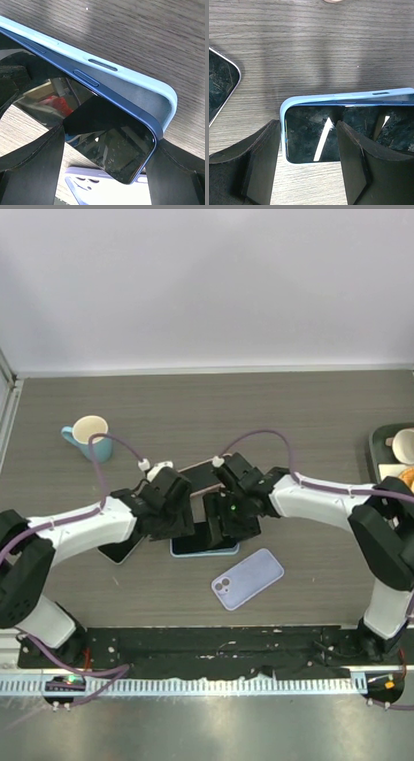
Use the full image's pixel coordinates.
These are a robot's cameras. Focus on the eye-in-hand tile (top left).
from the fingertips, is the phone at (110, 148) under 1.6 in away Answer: yes
